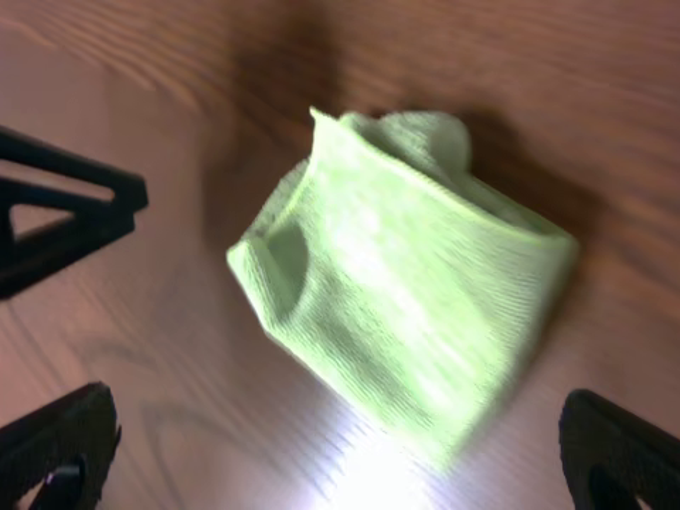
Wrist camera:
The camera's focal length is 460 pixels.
Between the cloth at pixel <401, 326> and the spot at pixel <536, 196>, how far is it?
(A) 36.3 cm
(B) 71.9 cm
(C) 18.3 cm
(D) 9.2 cm
(D)
Between the spot at pixel <350, 132> and the spot at pixel <371, 281>, how far is it?
(A) 7.1 cm
(B) 5.0 cm
(A)
Between the spot at pixel <104, 218> and the spot at pixel <301, 425>, how far is it?
(A) 6.6 cm
(B) 15.8 cm
(C) 10.2 cm
(B)
Between the spot at pixel <21, 432> and the spot at pixel <207, 31>, how far is it?
(A) 69.3 cm
(B) 34.5 cm
(B)
Depth of the cloth at pixel <401, 326> from the viewer?
(A) 11.3 cm
(B) 21.6 cm
(B)
How much farther than the spot at pixel <21, 432> is the spot at pixel <301, 425> from the camera?
(A) 8.4 cm
(B) 5.4 cm
(C) 13.0 cm
(D) 20.2 cm
(D)
